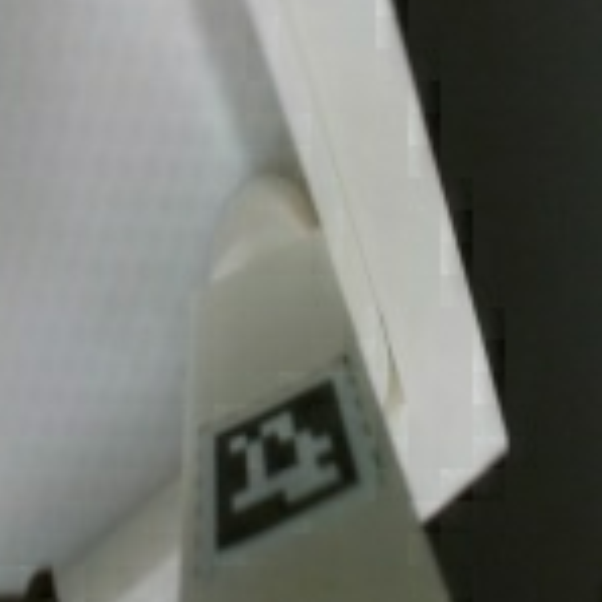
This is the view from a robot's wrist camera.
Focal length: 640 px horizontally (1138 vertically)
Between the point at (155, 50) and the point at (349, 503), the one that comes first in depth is the point at (349, 503).
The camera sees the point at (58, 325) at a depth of 178 millimeters.
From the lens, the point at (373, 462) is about 87 millimeters away.
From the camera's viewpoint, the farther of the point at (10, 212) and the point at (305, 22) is the point at (10, 212).
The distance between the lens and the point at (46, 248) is 173 millimeters.
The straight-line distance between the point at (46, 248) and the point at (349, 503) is 120 millimeters.
